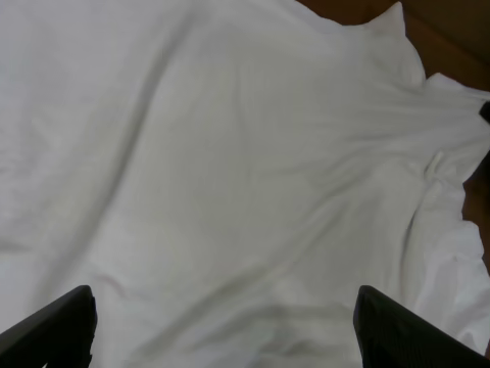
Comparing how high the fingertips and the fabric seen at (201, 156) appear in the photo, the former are lower.
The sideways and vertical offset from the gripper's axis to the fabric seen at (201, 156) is 2.2 centimetres to the left and 2.7 centimetres down.
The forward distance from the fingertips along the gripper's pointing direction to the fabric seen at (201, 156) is 18.5 centimetres.
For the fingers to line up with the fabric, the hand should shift 2.2 centimetres to the left.
